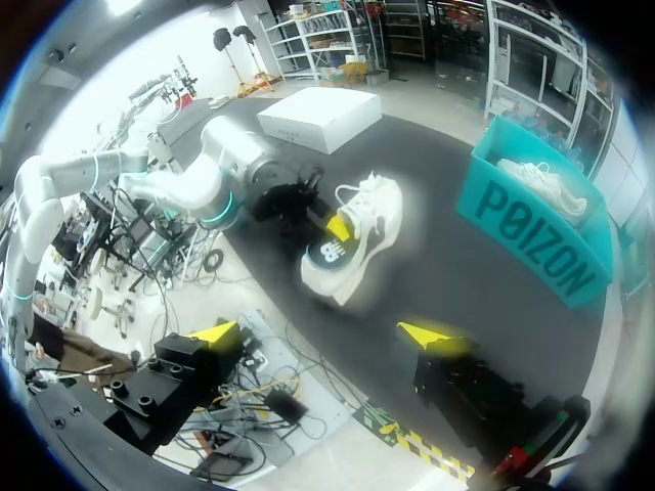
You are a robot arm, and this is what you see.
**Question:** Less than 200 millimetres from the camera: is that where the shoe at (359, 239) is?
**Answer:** no

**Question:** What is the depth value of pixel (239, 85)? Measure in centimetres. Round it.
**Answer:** I'd estimate 342 centimetres.

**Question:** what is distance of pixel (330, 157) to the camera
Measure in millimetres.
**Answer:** Roughly 598 millimetres from the viewpoint.

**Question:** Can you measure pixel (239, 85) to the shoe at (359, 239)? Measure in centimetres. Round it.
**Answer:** About 497 centimetres apart.

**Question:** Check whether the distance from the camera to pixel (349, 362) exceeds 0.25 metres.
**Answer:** yes

